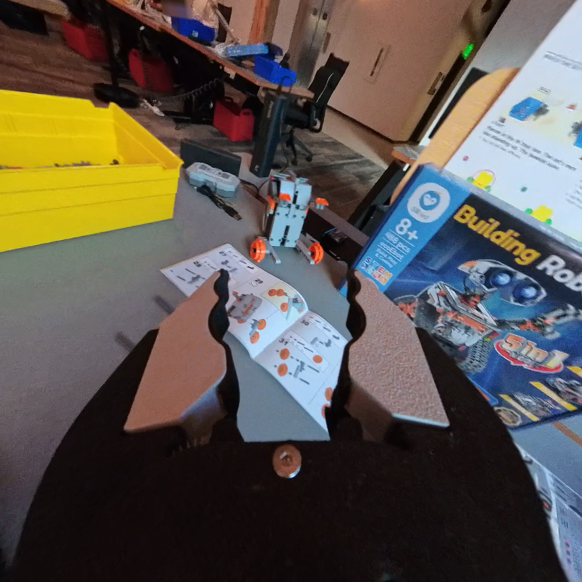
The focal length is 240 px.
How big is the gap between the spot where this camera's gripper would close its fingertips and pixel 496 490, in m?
0.124

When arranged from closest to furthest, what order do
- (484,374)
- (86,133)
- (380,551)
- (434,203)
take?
(380,551), (434,203), (484,374), (86,133)

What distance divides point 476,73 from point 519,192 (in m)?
1.381

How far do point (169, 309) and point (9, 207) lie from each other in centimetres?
18.9

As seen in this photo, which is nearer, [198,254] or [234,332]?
[234,332]

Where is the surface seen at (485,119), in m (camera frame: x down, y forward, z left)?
(-0.237, 0.338, -0.269)

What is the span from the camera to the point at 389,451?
52 millimetres

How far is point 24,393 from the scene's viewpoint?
0.684 feet

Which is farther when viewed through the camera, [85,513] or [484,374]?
[484,374]

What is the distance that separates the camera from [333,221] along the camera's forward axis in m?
0.626

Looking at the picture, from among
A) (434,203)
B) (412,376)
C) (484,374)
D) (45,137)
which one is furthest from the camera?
(45,137)

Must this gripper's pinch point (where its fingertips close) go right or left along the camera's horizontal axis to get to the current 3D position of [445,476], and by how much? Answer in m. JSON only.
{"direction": "right", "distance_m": 0.034}

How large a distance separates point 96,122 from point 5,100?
10.5 cm

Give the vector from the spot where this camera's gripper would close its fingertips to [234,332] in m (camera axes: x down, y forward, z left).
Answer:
(0.064, 0.144, 0.067)

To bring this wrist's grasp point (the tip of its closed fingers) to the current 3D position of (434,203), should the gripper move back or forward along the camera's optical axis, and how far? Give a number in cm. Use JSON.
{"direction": "forward", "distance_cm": 14.0}

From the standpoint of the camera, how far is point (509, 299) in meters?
0.283

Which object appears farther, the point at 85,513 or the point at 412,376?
the point at 412,376

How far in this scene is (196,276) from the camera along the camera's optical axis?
0.356m

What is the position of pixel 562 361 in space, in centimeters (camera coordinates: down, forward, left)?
(7.9, 27.5, -30.6)

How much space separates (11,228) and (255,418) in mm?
344

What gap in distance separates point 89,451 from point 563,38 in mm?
559

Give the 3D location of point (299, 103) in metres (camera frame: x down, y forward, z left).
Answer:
(-2.239, 2.920, -0.096)

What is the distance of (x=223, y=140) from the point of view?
8.784ft

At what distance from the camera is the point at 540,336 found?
0.279m

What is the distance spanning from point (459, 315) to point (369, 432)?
0.325 meters

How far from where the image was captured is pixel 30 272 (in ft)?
0.923

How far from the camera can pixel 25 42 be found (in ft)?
8.976
